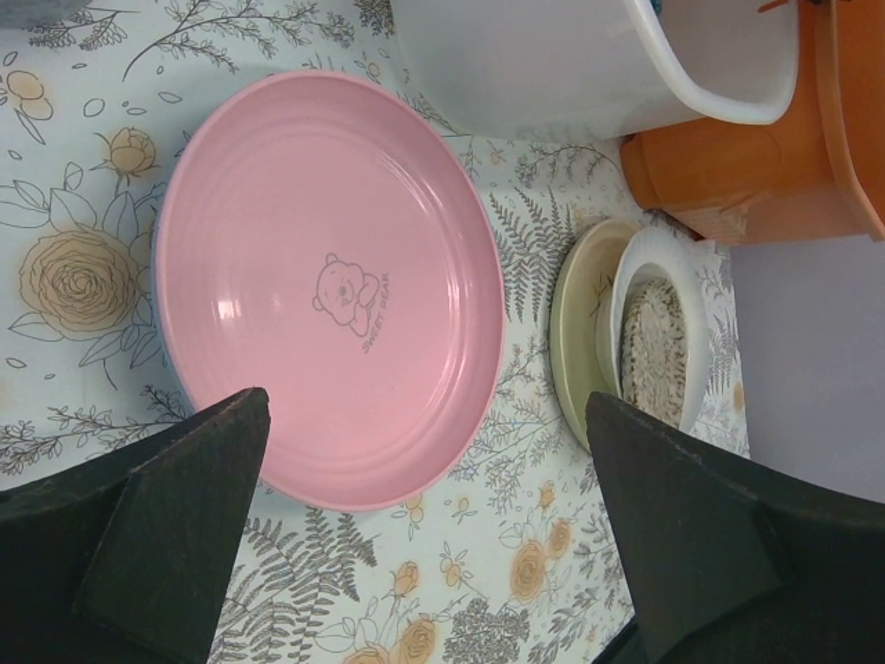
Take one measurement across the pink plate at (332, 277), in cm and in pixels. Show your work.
True size ≈ 18.8 cm
Edges: (329, 74), (329, 506)
Size in pixels = 506 - 74 = 432 px
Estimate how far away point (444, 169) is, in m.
0.30
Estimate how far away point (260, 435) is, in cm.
14.4
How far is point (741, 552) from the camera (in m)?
0.07
